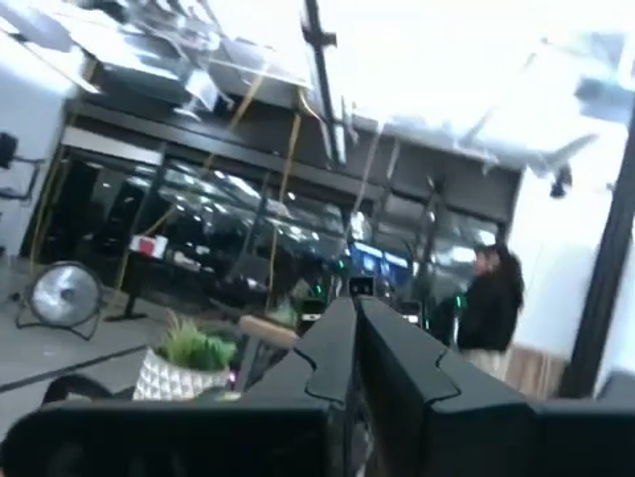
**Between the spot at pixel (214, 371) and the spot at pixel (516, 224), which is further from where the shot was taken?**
The spot at pixel (516, 224).

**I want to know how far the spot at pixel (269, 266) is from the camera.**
Approx. 5.20 m.

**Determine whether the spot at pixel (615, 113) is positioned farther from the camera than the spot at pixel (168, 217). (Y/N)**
N.

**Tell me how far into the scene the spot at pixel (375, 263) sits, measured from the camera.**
Approx. 3.86 m.

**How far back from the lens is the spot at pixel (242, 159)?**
Approx. 5.45 m.

